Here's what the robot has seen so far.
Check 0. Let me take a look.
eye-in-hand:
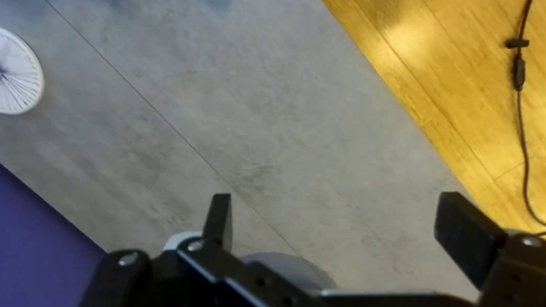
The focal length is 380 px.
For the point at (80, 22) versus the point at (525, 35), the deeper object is the point at (525, 35).
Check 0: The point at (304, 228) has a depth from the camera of 50.5 centimetres.
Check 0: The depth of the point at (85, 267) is 52.8 centimetres.
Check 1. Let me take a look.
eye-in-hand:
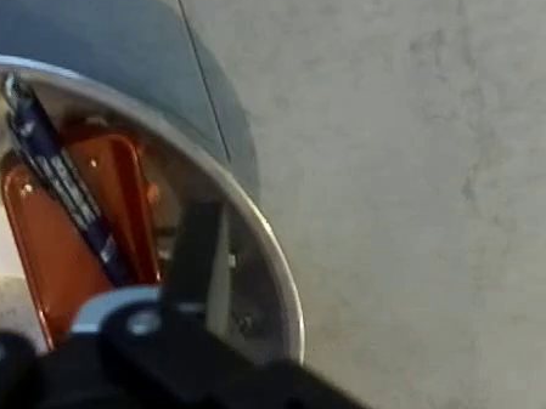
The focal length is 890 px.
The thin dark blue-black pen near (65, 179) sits 30.3 centimetres from the camera.
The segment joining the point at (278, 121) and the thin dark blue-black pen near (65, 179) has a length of 9.0 centimetres.
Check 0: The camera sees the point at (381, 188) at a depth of 47.3 centimetres.
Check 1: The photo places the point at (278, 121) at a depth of 35.0 centimetres.
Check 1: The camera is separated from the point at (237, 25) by 33.2 centimetres.
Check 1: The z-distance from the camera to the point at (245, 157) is 36.0 centimetres.
